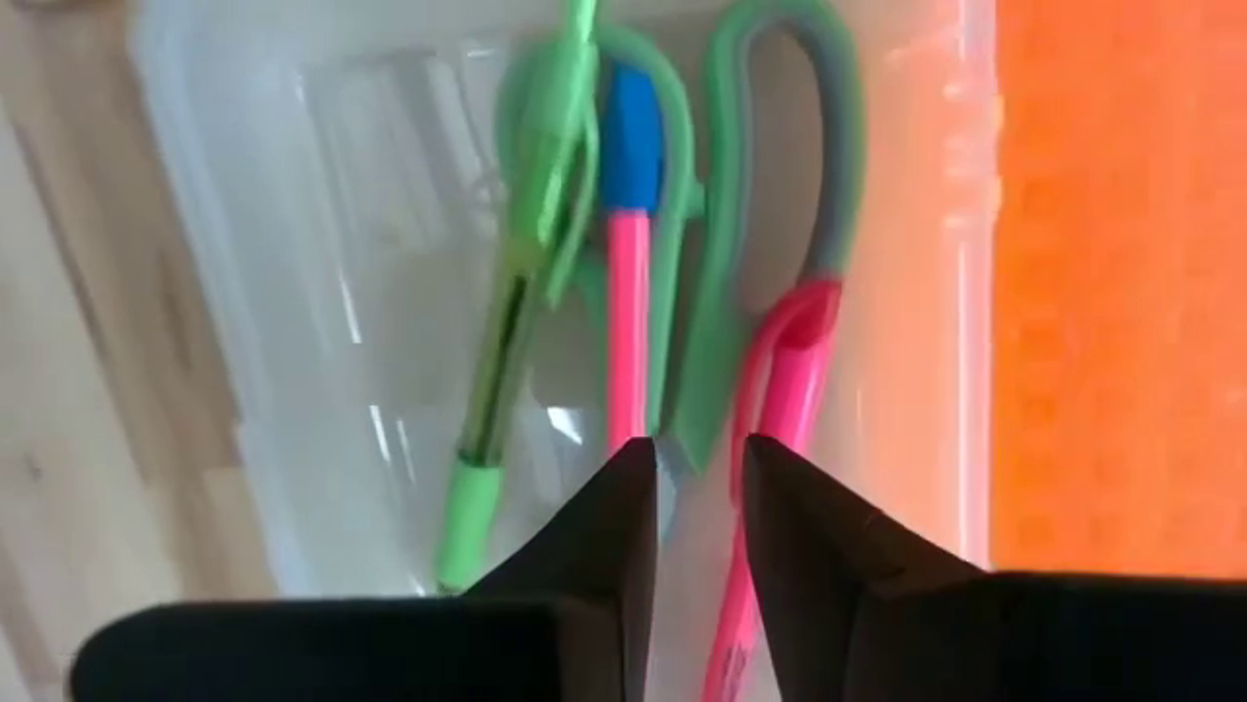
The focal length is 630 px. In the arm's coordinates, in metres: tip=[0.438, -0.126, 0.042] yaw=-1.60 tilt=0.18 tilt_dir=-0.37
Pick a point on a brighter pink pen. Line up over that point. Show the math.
Brighter pink pen: pixel (770, 418)
Where the gripper would land: (676, 415)
Error right in the picture ≈ 0.018 m
Error up in the picture ≈ 0.001 m
Picture right, in the arm's axes = (cos(yaw), sin(yaw)) = (cos(-1.60), sin(-1.60)) = (-0.029, -1.000)
Picture up, in the arm's axes = (-sin(yaw), cos(yaw)) = (1.000, -0.029)
Move = error right × picture right + error up × picture up = 0.018 × (-0.029, -1.000) + 0.001 × (1.000, -0.029) = (0.000, -0.018) m
Goal = tip + move = (0.438, -0.126) + (0.000, -0.018) = (0.438, -0.144) m
Distance to move = √(0.000² + (-0.018)²) = 0.018 m
Lined up before the move (within 0.02 m)? 0.018 < 0.02, so yes
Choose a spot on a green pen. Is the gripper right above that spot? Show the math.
Green pen: pixel (511, 293)
Where the gripper would land: (676, 415)
Error right in the picture ≈ -0.034 m
Error up in the picture ≈ 0.027 m
Picture right, in the arm's axes = (cos(yaw), sin(yaw)) = (cos(-1.60), sin(-1.60)) = (-0.029, -1.000)
Picture up, in the arm's axes = (-sin(yaw), cos(yaw)) = (1.000, -0.029)
Move = error right × picture right + error up × picture up = -0.034 × (-0.029, -1.000) + 0.027 × (1.000, -0.029) = (0.028, 0.033) m
Goal = tip + move = (0.438, -0.126) + (0.028, 0.033) = (0.466, -0.093) m
Distance to move = √(0.028² + 0.033²) = 0.043 m
Lined up (within 0.02 m)? 0.043 ≥ 0.02, so no
